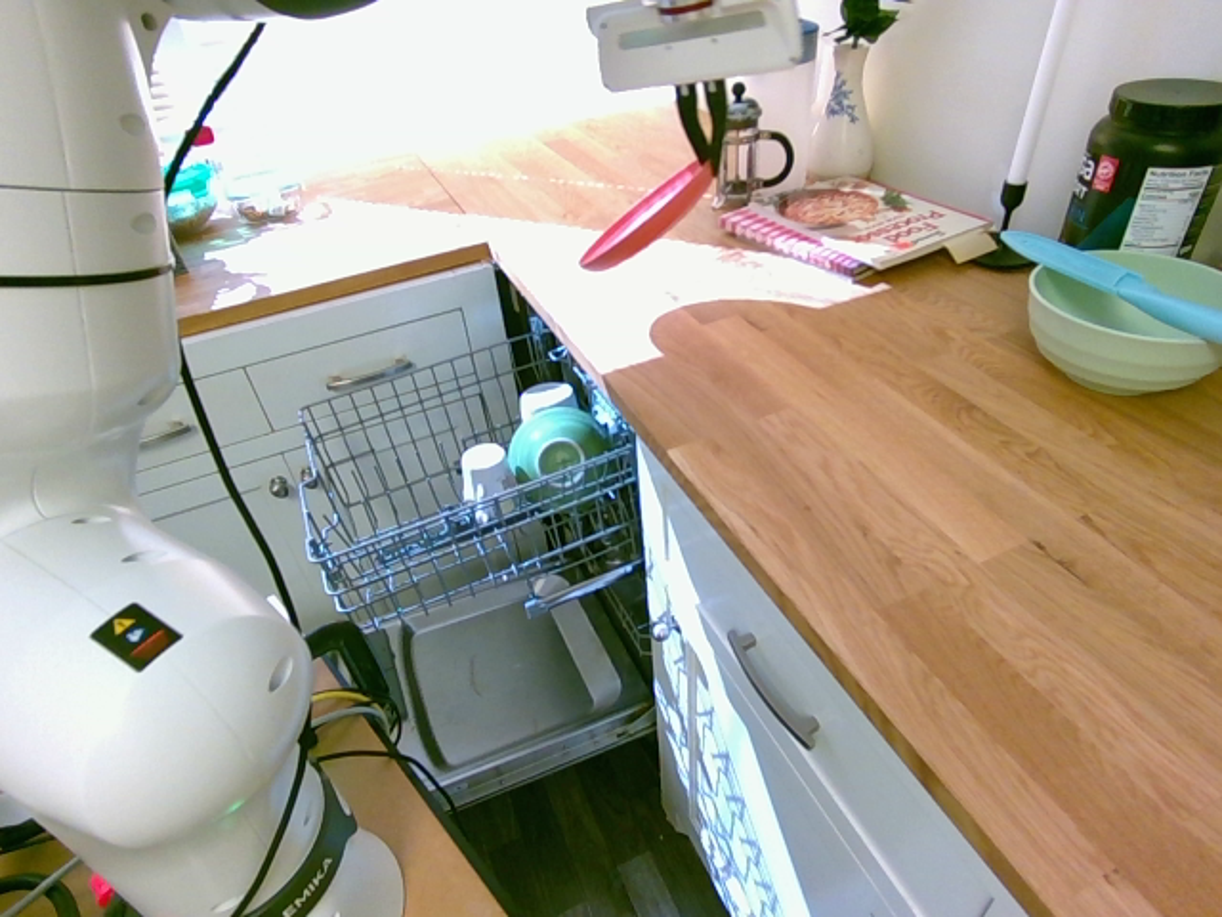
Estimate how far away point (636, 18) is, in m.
0.70
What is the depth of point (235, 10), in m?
0.30
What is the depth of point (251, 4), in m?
0.29
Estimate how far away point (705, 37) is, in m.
0.70
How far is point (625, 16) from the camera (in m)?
0.71
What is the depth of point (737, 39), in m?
0.69
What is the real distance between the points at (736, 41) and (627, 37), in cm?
10.7
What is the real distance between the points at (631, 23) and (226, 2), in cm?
50.7
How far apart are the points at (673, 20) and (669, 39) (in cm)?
2.5
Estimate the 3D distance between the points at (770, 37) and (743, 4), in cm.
3.7
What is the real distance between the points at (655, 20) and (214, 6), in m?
0.51
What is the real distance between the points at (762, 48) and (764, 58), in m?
0.008
